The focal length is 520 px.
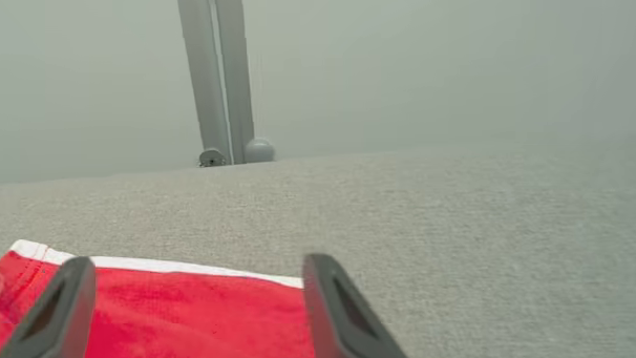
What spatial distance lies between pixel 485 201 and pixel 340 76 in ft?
1.189

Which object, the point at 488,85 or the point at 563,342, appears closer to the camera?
the point at 563,342

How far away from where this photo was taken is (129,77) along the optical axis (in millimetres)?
655

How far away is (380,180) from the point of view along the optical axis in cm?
39.2

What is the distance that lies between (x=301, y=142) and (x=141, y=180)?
1.157 ft

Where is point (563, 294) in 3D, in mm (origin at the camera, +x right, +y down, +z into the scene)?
(118, 58, 290)

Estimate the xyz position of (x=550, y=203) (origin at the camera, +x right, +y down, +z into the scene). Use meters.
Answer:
(0.138, 0.016, 0.363)

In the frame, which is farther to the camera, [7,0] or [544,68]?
[544,68]

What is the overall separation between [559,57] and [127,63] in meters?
0.514

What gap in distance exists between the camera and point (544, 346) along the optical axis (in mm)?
260

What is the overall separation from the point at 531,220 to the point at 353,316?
0.277 metres

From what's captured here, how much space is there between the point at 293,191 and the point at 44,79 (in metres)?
0.455

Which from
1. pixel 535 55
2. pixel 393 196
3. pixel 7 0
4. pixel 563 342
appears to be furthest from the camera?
pixel 535 55

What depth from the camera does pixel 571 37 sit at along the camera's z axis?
687 mm

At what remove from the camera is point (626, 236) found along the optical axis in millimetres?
333

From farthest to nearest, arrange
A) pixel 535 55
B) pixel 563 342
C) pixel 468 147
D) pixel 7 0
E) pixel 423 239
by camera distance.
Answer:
1. pixel 535 55
2. pixel 7 0
3. pixel 468 147
4. pixel 423 239
5. pixel 563 342

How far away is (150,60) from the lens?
0.647 m

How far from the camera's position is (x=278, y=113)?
2.338 feet

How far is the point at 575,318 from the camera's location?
276 millimetres

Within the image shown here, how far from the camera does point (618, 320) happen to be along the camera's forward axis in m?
0.276

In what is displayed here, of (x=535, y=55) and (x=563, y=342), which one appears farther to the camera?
(x=535, y=55)

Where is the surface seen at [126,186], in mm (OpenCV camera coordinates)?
(-151, 4, 397)

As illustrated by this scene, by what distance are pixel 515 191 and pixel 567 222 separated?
0.039 m
